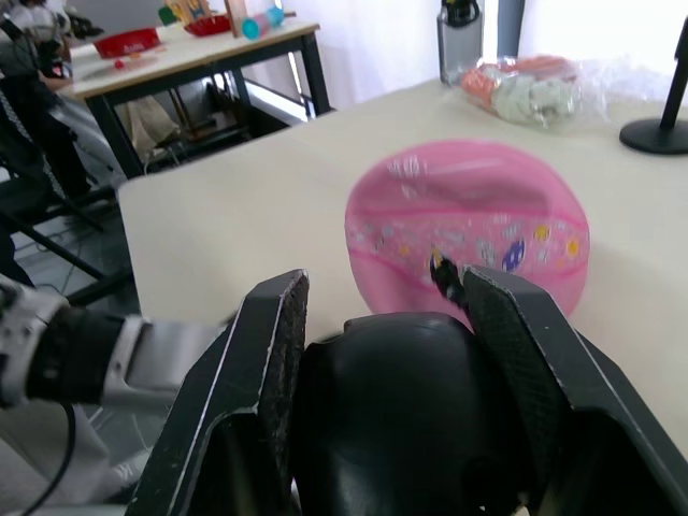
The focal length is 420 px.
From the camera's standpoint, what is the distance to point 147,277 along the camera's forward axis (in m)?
0.49

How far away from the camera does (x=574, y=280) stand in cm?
25.3

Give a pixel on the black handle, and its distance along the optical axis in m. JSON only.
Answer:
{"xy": [401, 413], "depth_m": 0.067}

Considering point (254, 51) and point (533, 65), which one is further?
point (254, 51)

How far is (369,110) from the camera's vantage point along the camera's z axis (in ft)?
2.62

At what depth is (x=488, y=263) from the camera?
0.28 metres

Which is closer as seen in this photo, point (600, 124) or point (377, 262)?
point (377, 262)

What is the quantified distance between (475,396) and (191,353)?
24.1 centimetres

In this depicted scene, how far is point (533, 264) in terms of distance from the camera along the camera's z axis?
25.7cm

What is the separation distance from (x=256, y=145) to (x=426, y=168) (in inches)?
20.62

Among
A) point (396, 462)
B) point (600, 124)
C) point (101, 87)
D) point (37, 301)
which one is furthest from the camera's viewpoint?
point (101, 87)

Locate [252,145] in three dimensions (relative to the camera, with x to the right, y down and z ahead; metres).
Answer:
(-0.168, -0.198, 0.768)

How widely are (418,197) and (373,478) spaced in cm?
27.4

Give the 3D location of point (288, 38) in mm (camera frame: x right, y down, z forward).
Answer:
(-174, -672, 1303)

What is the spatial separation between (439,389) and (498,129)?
64.0 centimetres

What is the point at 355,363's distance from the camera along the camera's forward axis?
75 mm

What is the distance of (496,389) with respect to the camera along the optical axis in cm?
7.1

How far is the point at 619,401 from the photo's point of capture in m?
0.06
